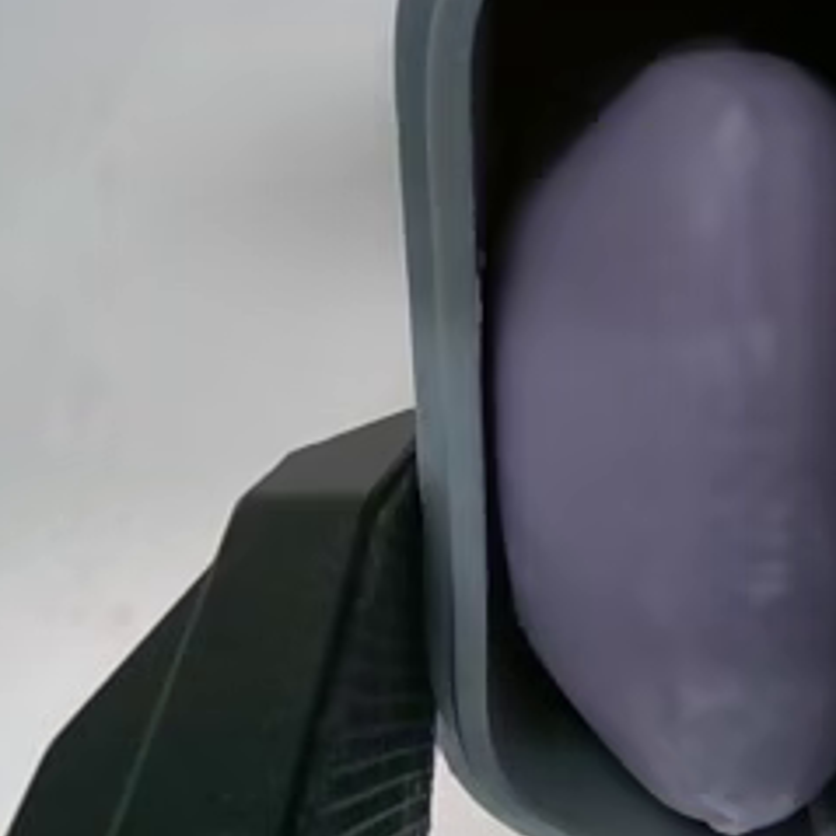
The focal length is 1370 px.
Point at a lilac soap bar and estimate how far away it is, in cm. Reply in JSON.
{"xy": [711, 302], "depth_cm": 6.5}
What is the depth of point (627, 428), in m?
0.07
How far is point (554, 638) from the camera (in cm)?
7.4
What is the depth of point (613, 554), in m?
0.07
